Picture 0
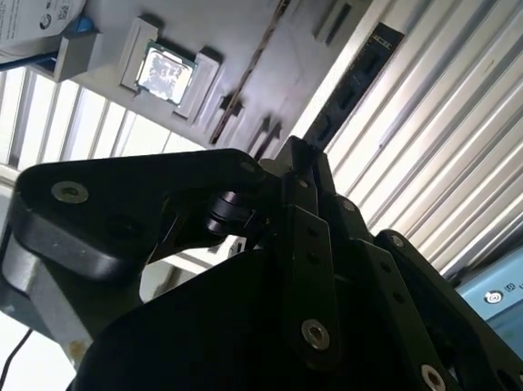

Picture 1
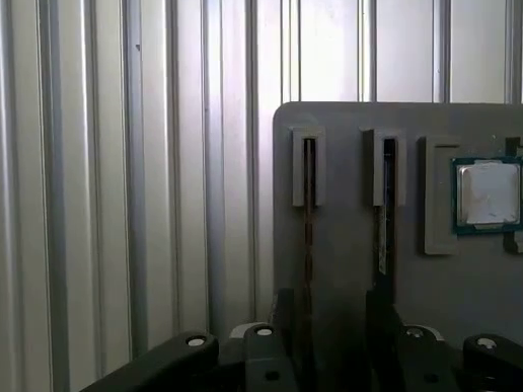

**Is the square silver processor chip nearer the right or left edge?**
Right.

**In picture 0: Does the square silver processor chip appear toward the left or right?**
Left.

